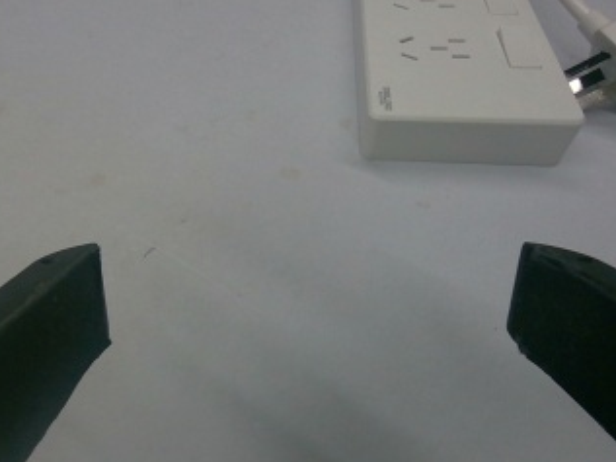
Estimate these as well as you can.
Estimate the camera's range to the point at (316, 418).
13.4 centimeters

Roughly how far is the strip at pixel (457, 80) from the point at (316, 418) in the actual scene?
15.2 centimeters

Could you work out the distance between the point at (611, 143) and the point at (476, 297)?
11.1 centimeters

